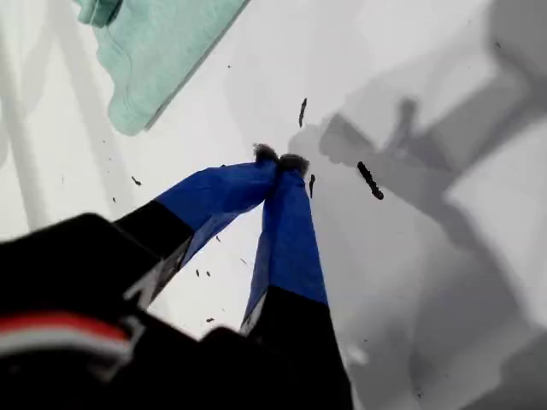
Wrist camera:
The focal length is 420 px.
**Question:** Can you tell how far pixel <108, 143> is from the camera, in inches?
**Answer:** Around 10.3 in

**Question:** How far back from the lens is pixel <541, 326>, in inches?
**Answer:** Around 4.9 in

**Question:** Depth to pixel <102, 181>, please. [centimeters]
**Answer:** Around 27.7 cm

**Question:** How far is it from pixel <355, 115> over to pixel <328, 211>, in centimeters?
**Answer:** Around 3.8 cm

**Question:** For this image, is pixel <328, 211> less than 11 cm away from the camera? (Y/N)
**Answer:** N

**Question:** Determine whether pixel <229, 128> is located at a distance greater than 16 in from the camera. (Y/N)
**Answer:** N

